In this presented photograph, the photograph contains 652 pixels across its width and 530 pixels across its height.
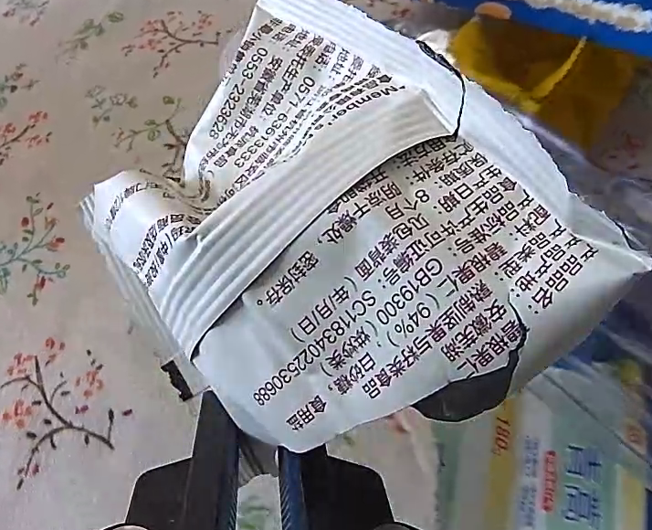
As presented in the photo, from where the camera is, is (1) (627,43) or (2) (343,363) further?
(1) (627,43)

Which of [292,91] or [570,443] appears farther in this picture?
[570,443]

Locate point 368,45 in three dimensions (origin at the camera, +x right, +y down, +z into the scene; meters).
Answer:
(0.007, -0.035, 0.101)

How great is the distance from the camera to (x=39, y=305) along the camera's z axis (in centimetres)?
23.0

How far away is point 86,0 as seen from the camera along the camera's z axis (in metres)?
0.361

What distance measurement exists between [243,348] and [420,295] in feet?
0.089

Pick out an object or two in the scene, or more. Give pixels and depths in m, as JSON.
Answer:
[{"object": "white snack wrapper", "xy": [347, 232], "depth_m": 0.093}, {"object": "blue box", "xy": [557, 13], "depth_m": 0.198}]

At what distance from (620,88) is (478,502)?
17.3cm

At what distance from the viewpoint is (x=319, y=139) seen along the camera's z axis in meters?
0.097

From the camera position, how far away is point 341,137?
96 millimetres

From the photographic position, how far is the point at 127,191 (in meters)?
0.115

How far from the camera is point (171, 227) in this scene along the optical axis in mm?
103

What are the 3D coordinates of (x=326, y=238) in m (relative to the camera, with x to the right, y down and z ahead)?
(0.000, -0.004, 0.093)

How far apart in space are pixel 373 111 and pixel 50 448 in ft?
0.531

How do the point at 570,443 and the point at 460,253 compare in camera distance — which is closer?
the point at 460,253

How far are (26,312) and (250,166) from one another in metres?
0.161

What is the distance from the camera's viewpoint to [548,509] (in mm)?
164

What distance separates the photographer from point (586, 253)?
8.7 centimetres
